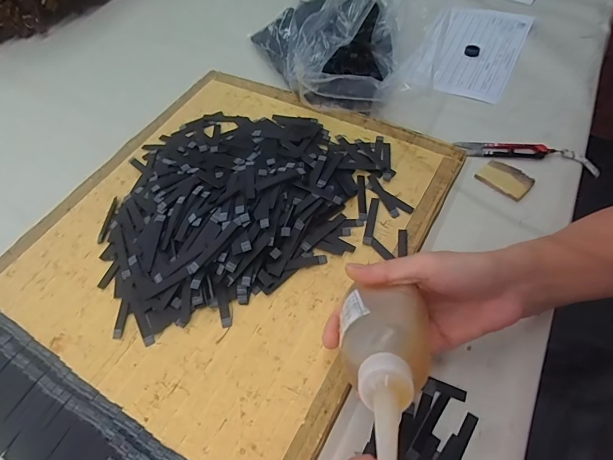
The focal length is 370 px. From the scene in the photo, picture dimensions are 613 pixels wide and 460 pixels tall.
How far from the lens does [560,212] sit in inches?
16.45

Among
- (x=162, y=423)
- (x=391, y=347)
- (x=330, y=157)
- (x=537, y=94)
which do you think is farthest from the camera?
(x=537, y=94)

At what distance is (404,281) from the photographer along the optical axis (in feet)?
0.916

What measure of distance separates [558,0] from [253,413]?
0.769m

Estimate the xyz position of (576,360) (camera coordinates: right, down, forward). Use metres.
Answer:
(0.319, 0.154, 0.441)

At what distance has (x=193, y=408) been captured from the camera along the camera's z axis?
0.313 metres

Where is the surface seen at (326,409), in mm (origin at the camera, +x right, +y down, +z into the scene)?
(16, 145, 303)

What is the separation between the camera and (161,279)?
0.366 m

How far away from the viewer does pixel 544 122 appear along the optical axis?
19.31 inches

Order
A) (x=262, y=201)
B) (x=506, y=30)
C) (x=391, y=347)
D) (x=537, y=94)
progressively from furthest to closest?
(x=506, y=30) > (x=537, y=94) > (x=262, y=201) > (x=391, y=347)

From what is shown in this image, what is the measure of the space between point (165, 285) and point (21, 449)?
16.4 cm

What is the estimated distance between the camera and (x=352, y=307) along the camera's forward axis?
0.256 meters

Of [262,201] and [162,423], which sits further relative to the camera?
[262,201]

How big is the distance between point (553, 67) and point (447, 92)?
0.170 meters

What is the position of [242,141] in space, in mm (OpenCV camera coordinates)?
(-80, -110, 465)

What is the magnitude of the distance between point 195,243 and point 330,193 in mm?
149

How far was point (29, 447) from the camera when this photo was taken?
300 mm

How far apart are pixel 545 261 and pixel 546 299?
0.031m

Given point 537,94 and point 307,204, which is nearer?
point 307,204

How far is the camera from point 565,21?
0.597 meters

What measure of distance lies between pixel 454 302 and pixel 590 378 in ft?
0.794

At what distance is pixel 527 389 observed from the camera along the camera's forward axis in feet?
1.014

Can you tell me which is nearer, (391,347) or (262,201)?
(391,347)
